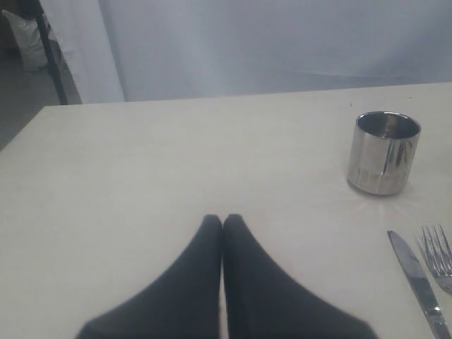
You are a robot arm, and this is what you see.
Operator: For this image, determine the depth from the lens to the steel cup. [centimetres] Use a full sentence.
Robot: The estimated depth of the steel cup from the camera is 37.5 cm.
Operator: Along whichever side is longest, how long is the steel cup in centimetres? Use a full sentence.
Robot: The true length of the steel cup, not its pixel size, is 10.0 cm.
